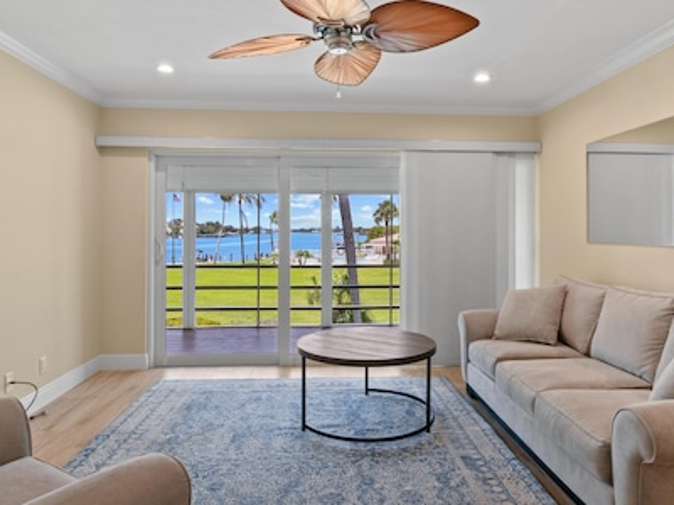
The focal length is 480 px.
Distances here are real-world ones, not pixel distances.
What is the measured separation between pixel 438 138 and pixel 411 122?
0.30 meters

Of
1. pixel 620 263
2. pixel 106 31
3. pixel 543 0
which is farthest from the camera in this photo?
pixel 620 263

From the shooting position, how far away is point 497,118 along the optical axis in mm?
4535

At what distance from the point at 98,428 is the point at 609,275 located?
3700 mm

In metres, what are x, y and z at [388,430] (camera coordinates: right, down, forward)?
(0.32, 1.10, 3.04)

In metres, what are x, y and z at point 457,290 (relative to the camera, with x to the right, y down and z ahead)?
(1.15, 0.35, 4.54)

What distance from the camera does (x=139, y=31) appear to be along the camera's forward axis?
2842mm

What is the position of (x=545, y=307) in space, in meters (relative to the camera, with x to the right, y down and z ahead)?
(1.49, 0.38, 3.42)

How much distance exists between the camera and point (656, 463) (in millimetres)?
1697

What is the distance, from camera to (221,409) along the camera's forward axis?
3.37 meters

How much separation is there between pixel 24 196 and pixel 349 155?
105 inches

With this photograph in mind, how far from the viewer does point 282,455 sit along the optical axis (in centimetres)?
271

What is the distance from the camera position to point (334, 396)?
362 cm

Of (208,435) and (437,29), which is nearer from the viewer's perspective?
(437,29)

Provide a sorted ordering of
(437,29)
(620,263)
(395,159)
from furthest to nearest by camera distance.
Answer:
(395,159) > (620,263) > (437,29)

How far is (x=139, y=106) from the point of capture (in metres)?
4.29

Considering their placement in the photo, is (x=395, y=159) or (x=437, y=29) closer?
(x=437, y=29)

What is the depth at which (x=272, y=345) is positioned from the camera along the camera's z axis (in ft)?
15.4

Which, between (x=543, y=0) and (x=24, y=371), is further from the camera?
(x=24, y=371)

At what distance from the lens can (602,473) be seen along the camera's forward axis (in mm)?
1909

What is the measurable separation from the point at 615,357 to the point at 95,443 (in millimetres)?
3085

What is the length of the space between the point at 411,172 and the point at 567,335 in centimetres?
197

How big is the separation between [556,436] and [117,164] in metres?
4.02
